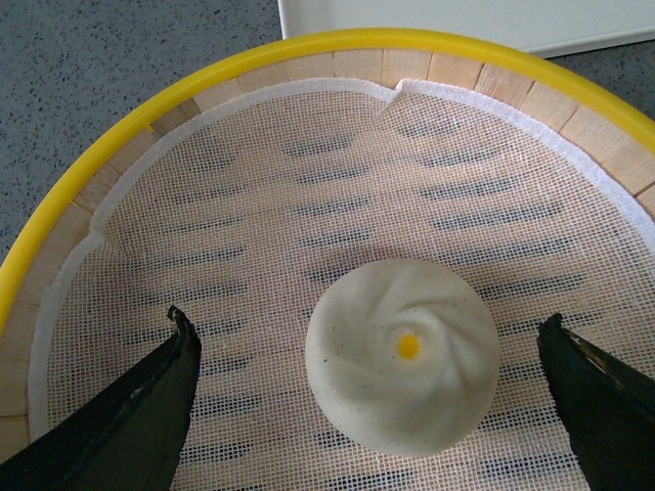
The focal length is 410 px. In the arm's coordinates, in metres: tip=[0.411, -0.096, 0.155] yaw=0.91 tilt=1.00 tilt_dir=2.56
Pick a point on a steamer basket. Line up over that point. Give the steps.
Steamer basket: at (597, 122)
Where the gripper would land: (362, 342)
Gap right in the image ≈ 0.075 m
Gap up in the image ≈ 0.068 m
Image right, in the arm's axes = (cos(yaw), sin(yaw)) = (cos(0.91), sin(0.91)) = (0.614, 0.790)
Image up, in the arm's axes = (-sin(yaw), cos(yaw)) = (-0.790, 0.614)
Move = gap right · image right + gap up · image up = 0.075 · (0.614, 0.790) + 0.068 · (-0.790, 0.614) = (-0.008, 0.101) m
Goal = tip + move = (0.411, -0.096) + (-0.008, 0.101) = (0.403, 0.005) m
Length of the move = √((-0.008)² + 0.101²) = 0.101 m
Lined up to begin with (within 0.02 m)? 0.101 ≥ 0.02, so no
